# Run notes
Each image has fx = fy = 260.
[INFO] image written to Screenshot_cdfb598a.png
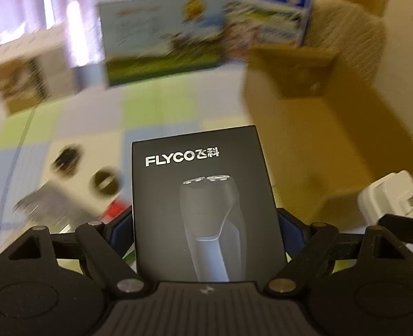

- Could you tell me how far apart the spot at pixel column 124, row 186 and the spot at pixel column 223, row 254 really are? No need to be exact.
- 29 centimeters.
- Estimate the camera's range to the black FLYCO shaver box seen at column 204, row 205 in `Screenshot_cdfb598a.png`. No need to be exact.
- 13 centimeters.
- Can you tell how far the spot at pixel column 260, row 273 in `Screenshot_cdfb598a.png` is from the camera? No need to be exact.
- 12 centimeters.
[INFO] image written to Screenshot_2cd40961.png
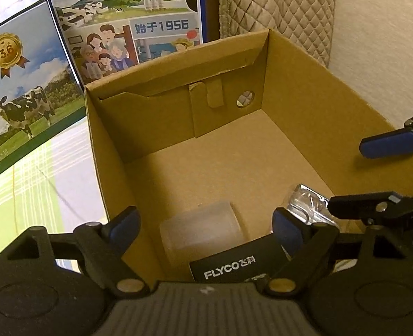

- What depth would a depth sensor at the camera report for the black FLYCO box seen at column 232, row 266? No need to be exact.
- 20 centimeters.
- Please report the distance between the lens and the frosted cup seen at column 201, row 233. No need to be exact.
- 26 centimeters.
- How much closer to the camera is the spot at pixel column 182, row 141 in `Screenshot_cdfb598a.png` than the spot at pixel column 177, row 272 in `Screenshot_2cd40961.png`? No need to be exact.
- 9 centimeters.
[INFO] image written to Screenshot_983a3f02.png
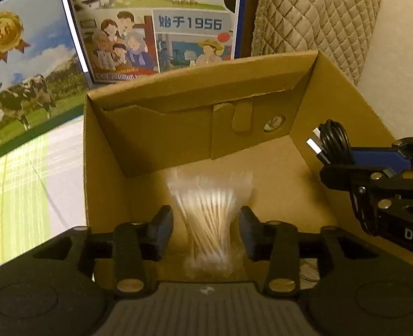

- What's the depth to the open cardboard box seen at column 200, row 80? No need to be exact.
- 20 centimeters.
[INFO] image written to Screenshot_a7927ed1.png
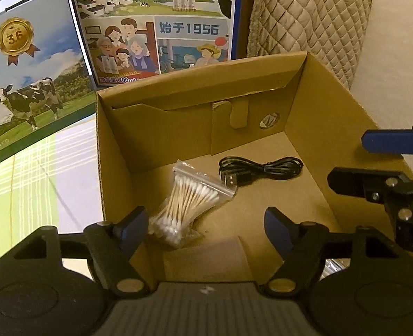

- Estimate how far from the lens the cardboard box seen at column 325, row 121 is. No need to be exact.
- 25 centimeters.
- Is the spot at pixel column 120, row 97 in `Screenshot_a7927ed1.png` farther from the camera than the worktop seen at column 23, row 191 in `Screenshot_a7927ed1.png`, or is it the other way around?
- The worktop seen at column 23, row 191 in `Screenshot_a7927ed1.png`.
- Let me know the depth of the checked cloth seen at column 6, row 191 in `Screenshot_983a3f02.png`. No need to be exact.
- 26 centimeters.
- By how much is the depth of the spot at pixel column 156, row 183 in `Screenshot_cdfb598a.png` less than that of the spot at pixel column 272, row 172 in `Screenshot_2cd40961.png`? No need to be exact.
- 16 centimeters.
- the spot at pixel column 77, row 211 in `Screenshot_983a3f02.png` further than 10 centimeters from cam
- Yes.
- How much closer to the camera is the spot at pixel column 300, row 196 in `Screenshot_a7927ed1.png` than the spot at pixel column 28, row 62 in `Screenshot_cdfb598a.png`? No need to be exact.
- 11 centimeters.
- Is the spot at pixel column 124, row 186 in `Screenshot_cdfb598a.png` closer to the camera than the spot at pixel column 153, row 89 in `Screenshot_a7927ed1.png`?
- No.
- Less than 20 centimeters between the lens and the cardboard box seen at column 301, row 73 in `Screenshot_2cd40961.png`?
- No.
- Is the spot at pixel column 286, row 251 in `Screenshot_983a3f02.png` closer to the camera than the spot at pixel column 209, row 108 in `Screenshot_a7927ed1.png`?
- Yes.
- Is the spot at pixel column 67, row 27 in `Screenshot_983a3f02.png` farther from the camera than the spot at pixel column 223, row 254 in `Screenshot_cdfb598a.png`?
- Yes.
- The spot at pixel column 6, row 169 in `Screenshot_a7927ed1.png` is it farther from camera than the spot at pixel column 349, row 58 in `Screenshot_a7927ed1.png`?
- No.
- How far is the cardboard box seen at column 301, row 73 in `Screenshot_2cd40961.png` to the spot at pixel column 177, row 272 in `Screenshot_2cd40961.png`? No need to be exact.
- 24 centimeters.
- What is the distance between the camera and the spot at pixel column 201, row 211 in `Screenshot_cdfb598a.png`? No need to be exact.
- 13 centimeters.
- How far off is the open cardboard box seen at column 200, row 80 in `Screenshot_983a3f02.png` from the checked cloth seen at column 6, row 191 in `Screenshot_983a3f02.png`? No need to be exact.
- 28 centimeters.
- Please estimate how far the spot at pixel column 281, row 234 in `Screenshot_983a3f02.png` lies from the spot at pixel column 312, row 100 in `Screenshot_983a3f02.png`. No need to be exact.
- 20 centimeters.
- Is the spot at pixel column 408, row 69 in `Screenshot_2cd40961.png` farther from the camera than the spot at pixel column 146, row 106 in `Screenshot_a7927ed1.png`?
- Yes.
